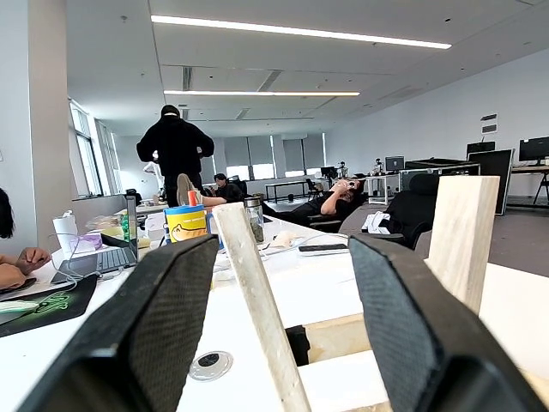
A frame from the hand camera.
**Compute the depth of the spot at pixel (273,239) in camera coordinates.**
Depth: 40.8 in.

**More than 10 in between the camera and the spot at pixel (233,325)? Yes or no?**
yes

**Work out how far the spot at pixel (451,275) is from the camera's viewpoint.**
Roughly 7.5 in.

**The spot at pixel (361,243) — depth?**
3.4 in, roughly.

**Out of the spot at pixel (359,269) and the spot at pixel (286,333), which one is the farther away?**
Probably the spot at pixel (286,333).

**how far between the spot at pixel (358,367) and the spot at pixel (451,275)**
~7.8 in

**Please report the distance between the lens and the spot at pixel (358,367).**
12.8 in.

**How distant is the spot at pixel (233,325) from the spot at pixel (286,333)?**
Roughly 12.4 in in a straight line.

